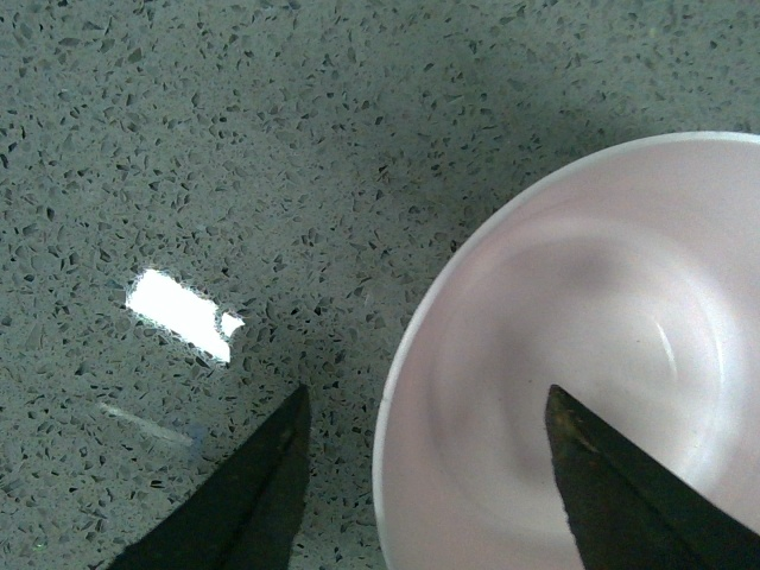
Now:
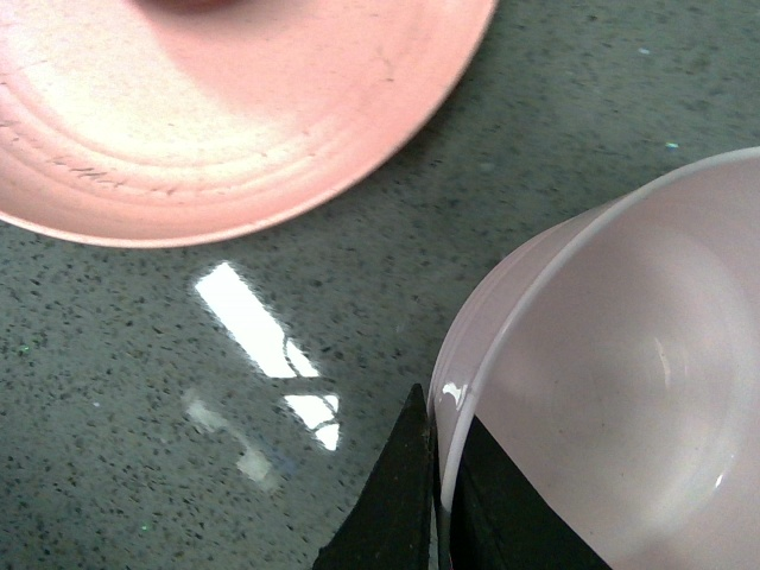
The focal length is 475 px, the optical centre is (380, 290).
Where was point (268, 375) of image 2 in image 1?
out of view
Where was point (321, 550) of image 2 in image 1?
on the gripper
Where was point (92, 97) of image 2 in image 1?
out of view
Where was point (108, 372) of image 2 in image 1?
out of view
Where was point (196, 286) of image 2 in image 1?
out of view
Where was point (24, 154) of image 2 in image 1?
out of view
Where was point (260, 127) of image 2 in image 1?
out of view
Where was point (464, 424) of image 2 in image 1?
on the gripper
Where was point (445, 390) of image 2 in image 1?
on the gripper
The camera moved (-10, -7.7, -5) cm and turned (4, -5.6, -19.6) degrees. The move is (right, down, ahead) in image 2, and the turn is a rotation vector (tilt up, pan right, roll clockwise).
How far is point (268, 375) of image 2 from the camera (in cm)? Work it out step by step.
In image 1: out of view, so can't triangulate
Depth by eye ≈ 17.0 cm
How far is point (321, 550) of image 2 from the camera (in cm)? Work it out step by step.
In image 1: it moves with the camera, so can't triangulate
Depth by eye ≈ 16.8 cm
